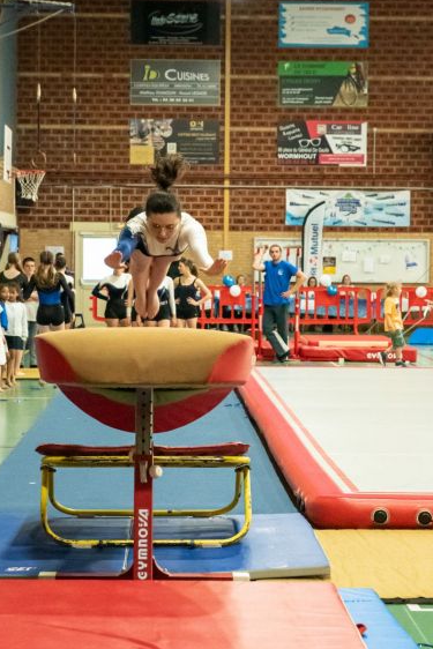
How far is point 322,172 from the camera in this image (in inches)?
872

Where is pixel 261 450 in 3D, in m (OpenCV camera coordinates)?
(0.30, 0.84, 7.19)

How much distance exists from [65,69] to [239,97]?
357 cm

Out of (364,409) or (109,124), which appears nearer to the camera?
(364,409)

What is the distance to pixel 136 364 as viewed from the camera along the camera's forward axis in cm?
390

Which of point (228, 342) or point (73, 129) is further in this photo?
point (73, 129)

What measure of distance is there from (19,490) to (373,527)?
1.87 meters

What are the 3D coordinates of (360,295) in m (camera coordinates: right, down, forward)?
(2.81, -0.57, 21.24)

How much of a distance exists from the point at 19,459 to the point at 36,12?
10.0m

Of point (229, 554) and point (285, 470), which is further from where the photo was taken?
point (285, 470)

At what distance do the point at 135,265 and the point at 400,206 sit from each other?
54.9 ft

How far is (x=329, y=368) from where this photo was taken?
38.9 feet

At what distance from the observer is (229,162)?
22165 millimetres

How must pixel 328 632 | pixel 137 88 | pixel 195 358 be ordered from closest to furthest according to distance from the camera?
pixel 328 632
pixel 195 358
pixel 137 88

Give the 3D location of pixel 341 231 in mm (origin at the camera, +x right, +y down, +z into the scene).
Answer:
(2521, -1877, 22067)

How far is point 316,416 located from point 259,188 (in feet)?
47.8

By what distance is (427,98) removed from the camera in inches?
877

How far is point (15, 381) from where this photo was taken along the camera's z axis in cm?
1230

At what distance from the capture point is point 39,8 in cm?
1649

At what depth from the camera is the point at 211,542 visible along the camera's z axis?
184 inches

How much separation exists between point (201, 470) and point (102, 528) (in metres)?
1.40

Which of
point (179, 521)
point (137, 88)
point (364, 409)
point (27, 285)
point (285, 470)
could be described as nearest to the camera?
point (179, 521)

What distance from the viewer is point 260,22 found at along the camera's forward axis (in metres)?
22.1
